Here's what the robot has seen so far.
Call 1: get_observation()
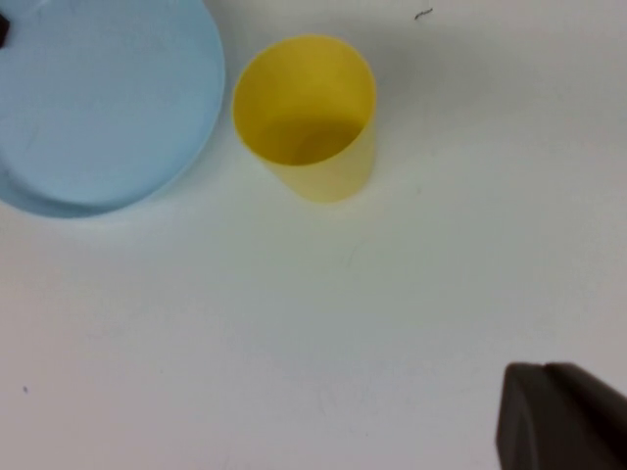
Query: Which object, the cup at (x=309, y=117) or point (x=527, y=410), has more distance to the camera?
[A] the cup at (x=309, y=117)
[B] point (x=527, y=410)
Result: [A] the cup at (x=309, y=117)
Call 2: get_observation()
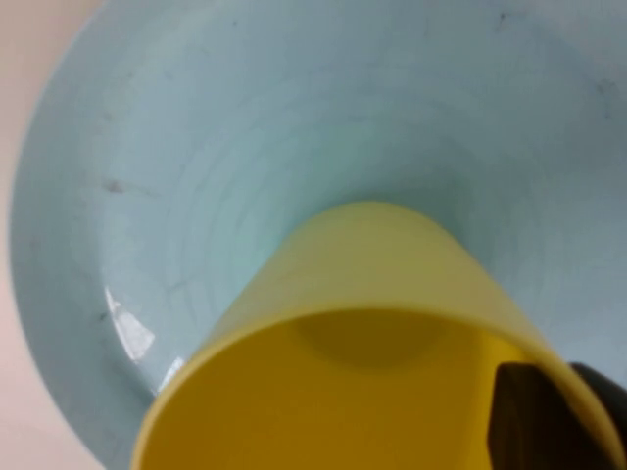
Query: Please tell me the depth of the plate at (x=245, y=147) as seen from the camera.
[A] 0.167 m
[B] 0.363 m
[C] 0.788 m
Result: [A] 0.167 m
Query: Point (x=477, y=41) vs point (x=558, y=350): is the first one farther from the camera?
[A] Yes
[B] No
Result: [B] No
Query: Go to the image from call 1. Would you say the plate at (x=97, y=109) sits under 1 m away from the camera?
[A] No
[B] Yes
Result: [B] Yes
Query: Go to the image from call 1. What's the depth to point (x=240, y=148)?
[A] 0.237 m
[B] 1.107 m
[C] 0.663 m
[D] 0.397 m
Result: [D] 0.397 m
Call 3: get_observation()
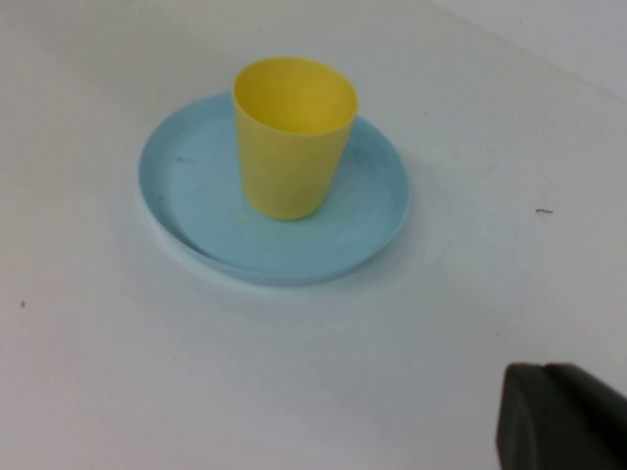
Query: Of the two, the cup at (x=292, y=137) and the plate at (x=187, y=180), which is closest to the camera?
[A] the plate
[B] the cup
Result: [B] the cup
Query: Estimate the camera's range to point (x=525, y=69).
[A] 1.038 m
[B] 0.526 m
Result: [B] 0.526 m
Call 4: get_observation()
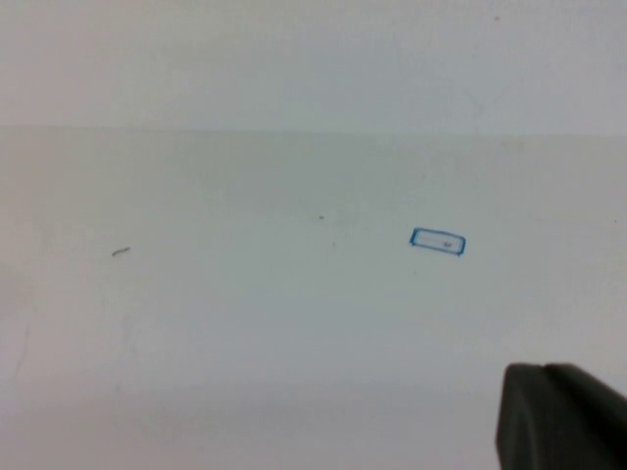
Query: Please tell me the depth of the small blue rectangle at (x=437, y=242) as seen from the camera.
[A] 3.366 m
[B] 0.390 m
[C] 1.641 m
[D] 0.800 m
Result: [B] 0.390 m
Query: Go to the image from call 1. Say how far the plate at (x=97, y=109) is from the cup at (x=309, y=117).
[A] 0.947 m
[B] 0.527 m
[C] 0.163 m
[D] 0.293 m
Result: [C] 0.163 m
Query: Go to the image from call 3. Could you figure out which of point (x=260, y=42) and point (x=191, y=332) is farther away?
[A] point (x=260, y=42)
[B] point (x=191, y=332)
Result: [A] point (x=260, y=42)
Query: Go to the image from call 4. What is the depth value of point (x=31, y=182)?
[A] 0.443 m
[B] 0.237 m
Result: [A] 0.443 m
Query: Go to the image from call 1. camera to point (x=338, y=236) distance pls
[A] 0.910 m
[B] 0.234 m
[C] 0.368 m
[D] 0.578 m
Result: [C] 0.368 m
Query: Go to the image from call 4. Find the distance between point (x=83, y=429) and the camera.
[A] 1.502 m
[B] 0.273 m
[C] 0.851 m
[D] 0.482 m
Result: [B] 0.273 m
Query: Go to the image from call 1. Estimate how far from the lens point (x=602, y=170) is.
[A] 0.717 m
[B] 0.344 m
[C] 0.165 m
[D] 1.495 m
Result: [B] 0.344 m
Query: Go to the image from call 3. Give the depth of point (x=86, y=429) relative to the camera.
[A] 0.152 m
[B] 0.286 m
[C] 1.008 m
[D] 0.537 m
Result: [B] 0.286 m
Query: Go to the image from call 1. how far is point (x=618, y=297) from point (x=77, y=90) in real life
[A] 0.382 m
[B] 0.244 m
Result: [A] 0.382 m
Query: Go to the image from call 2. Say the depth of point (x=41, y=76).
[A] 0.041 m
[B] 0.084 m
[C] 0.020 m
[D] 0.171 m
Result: [D] 0.171 m
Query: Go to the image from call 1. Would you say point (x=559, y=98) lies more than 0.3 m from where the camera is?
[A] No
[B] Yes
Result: [B] Yes
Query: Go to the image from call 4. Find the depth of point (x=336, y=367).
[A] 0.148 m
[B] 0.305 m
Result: [B] 0.305 m
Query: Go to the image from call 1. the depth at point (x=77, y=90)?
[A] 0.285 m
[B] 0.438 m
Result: [B] 0.438 m
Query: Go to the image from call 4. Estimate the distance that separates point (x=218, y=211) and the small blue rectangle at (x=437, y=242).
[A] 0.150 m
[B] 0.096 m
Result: [A] 0.150 m
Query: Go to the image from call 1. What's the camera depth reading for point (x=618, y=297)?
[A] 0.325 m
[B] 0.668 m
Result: [A] 0.325 m
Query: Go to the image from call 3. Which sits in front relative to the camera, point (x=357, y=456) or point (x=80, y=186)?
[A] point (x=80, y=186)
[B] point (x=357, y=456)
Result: [B] point (x=357, y=456)
